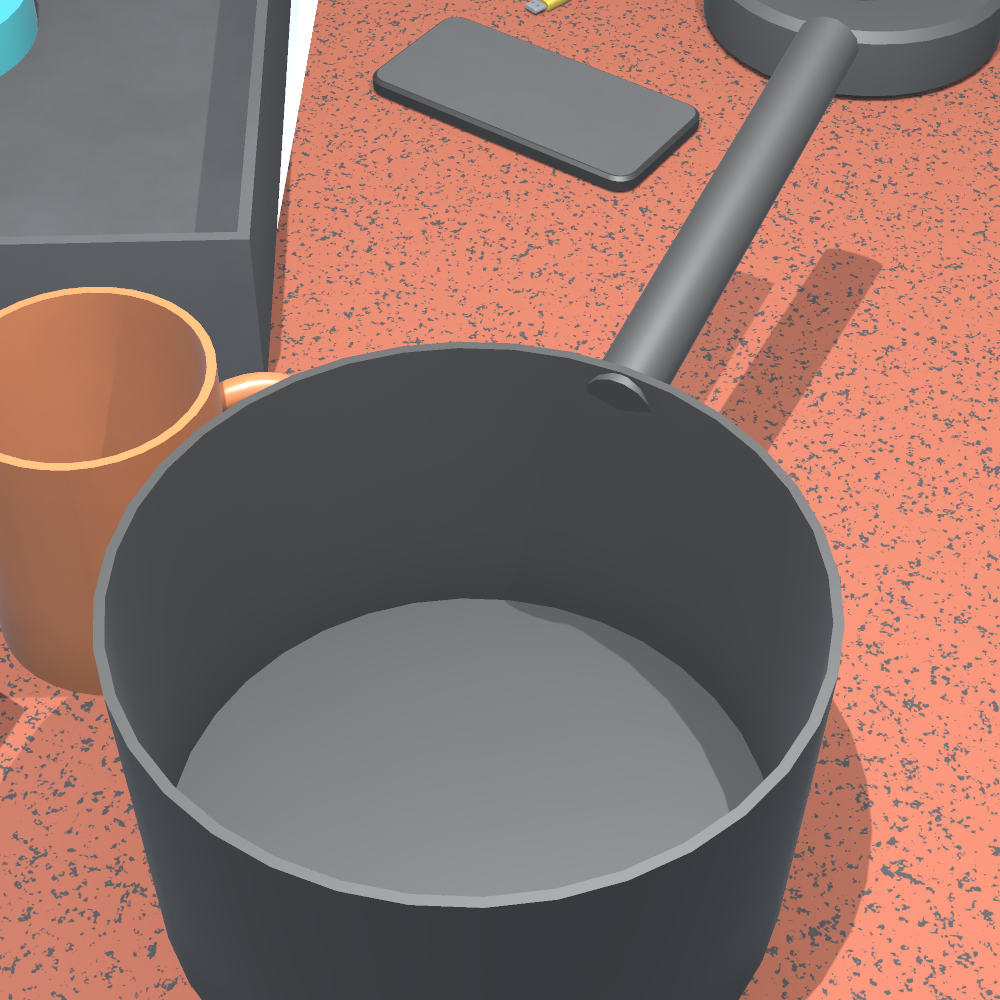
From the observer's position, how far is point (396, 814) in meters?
0.602

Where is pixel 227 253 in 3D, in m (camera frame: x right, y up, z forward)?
(-0.097, 0.088, 0.692)

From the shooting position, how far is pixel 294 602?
63.5 centimetres

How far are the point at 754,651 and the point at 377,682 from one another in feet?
0.415

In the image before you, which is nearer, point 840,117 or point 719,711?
point 719,711

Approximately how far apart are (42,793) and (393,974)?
182 millimetres

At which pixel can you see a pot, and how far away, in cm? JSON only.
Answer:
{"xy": [485, 654], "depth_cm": 64.7}

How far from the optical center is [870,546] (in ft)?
2.257

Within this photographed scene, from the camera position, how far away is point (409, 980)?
1.562 ft

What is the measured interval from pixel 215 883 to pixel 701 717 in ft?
0.659

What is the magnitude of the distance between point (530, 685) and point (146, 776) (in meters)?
0.186

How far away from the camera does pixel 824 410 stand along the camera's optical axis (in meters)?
0.737

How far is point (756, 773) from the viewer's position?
613mm

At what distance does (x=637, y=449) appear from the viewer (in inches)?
23.47

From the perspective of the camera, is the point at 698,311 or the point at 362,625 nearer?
the point at 698,311

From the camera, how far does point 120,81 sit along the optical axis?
34.81 inches

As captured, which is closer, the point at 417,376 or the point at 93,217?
the point at 417,376

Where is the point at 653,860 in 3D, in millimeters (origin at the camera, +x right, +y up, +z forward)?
(36, -85, 459)
